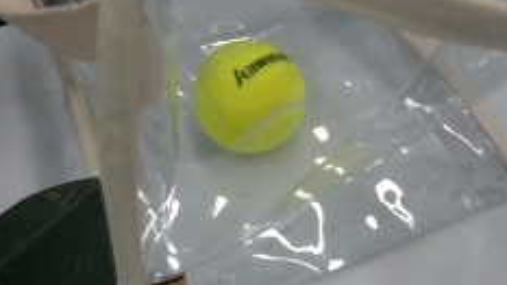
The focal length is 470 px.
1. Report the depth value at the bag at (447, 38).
3.7 inches
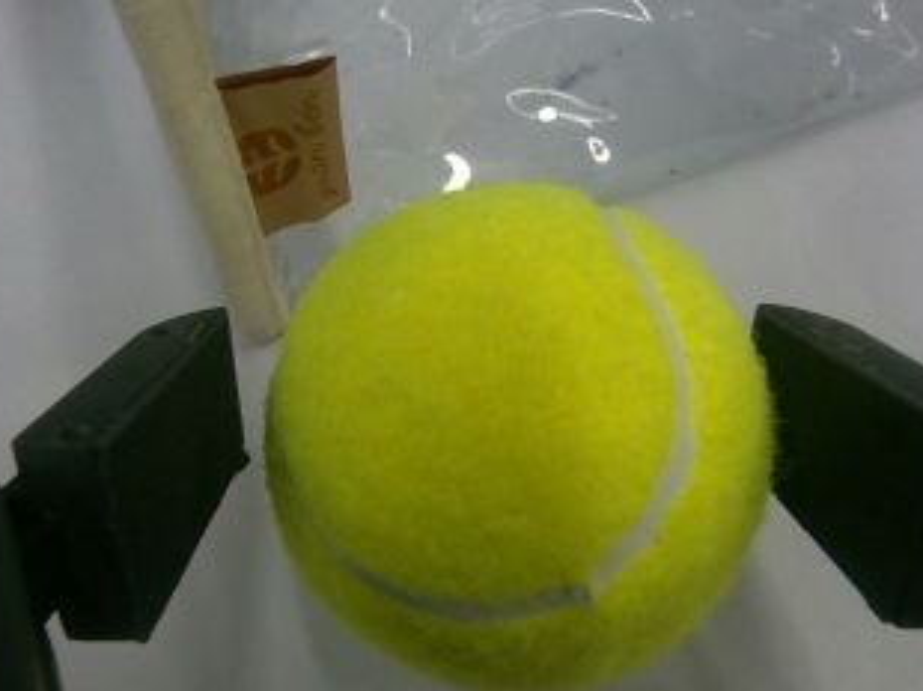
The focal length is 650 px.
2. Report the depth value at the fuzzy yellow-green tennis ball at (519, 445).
2.6 inches
